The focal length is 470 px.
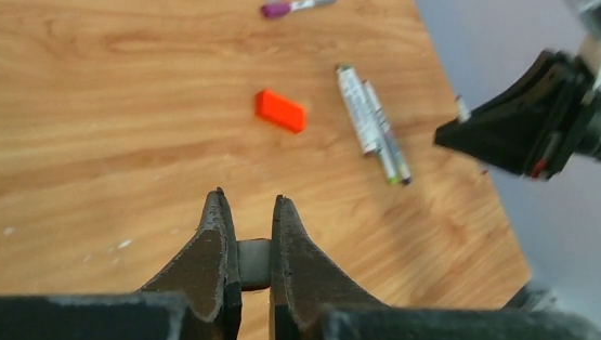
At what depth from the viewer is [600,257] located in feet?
2.274

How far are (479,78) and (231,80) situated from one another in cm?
49.2

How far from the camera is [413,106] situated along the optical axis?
63.5 centimetres

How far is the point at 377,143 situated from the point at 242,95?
0.586ft

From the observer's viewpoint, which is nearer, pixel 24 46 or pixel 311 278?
pixel 311 278

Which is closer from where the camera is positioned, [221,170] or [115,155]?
[115,155]

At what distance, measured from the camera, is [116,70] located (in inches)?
13.21

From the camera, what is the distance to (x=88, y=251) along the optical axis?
0.926ft

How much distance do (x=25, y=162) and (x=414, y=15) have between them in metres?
0.622

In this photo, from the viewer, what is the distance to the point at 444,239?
576mm

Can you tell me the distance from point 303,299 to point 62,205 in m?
0.252

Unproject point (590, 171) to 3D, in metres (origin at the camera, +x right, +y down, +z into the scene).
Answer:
(0.403, 0.001, 0.684)

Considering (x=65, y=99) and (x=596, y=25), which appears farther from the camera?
(x=596, y=25)

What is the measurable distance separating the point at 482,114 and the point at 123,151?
31.2cm

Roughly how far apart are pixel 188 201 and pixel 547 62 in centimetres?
32.1

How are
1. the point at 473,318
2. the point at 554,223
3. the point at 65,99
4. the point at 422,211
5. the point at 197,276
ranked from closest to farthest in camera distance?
the point at 473,318 < the point at 197,276 < the point at 65,99 < the point at 422,211 < the point at 554,223

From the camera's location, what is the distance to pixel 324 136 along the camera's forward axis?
0.482 metres

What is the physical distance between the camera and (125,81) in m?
0.338

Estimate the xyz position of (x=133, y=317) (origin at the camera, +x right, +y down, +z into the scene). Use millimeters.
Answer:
(-12, 11, 33)

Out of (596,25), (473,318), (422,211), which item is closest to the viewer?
(473,318)

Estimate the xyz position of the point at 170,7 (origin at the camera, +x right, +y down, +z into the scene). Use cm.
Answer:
(-11.3, -14.1, 39.2)

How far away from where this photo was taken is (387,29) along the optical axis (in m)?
0.657

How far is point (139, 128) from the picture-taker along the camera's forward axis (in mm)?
334
